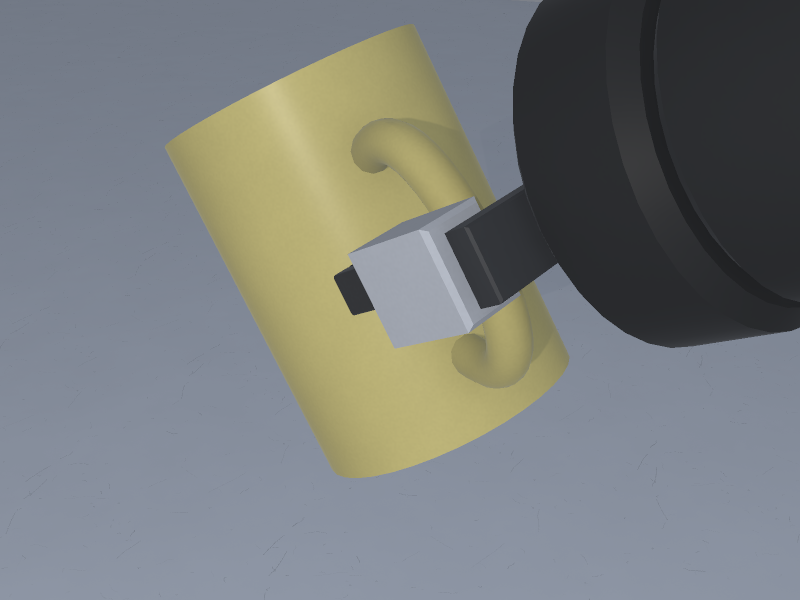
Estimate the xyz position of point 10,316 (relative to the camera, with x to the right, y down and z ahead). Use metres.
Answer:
(-0.326, 0.014, 0.865)

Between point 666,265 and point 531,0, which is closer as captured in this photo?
point 666,265

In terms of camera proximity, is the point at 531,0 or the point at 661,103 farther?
the point at 531,0

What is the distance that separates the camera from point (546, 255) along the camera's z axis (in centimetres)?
18.1

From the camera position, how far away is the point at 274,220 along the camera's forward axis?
0.24 m

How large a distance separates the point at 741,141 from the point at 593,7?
0.04 meters

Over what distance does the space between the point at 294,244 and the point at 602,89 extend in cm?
9.7

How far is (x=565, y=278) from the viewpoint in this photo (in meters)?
0.94

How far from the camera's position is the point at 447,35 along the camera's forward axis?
2096 millimetres

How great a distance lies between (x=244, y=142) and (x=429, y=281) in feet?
0.25

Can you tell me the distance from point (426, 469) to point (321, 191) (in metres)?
0.45

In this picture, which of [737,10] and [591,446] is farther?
[591,446]

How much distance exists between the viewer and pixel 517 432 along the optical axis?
69.9 cm

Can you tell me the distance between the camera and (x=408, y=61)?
24.3 cm

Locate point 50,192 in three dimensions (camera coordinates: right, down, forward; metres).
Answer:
(-0.395, -0.121, 1.166)

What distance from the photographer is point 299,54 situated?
190.9cm

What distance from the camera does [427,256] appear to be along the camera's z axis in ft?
0.57
